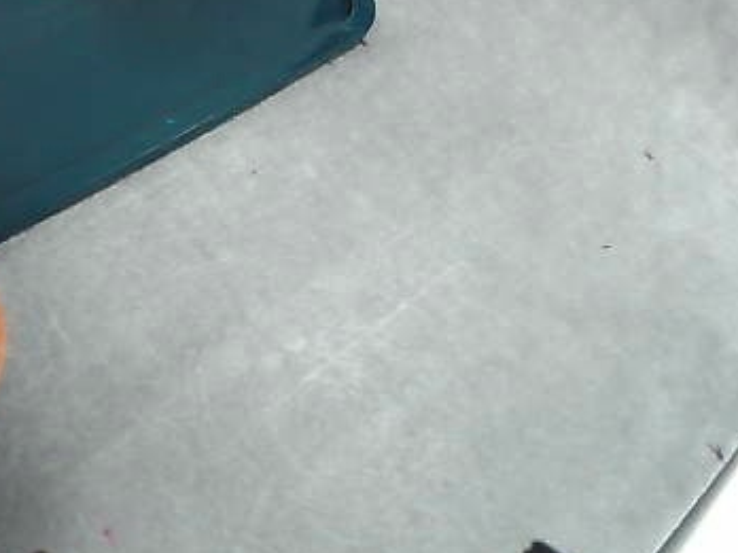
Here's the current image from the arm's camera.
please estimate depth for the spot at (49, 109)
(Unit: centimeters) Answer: 36.0 cm
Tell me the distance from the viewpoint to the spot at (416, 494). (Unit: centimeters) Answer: 36.2 cm
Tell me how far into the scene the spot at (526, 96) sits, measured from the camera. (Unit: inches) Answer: 19.6 in
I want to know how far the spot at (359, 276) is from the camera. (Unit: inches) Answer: 15.6 in
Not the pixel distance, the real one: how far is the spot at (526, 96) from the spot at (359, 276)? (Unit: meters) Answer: 0.158 m
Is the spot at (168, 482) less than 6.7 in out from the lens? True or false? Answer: false
